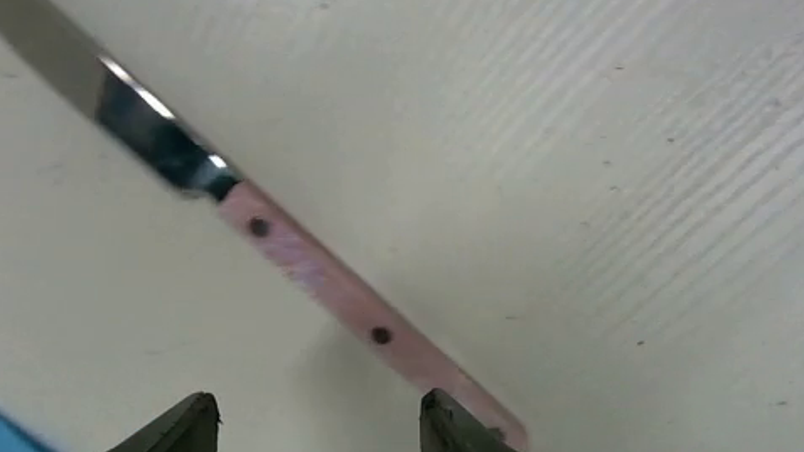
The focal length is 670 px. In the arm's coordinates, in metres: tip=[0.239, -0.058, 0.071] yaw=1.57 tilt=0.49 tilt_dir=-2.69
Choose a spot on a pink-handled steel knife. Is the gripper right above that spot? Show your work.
Pink-handled steel knife: at (64, 56)
Where the gripper would land: (361, 314)
Gap right in the picture ≈ -0.080 m
Gap up in the picture ≈ 0.070 m
Picture right, in the arm's axes = (cos(yaw), sin(yaw)) = (cos(1.57), sin(1.57)) = (0.001, 1.000)
Picture up, in the arm's axes = (-sin(yaw), cos(yaw)) = (-1.000, 0.001)
Move = gap right · picture right + gap up · picture up = -0.080 · (0.001, 1.000) + 0.070 · (-1.000, 0.001) = (-0.070, -0.080) m
Goal = tip + move = (0.239, -0.058) + (-0.070, -0.080) = (0.169, -0.138) m
Distance to move = √((-0.070)² + (-0.080)²) = 0.106 m
Lined up (within 0.02 m)? 0.106 ≥ 0.02, so no
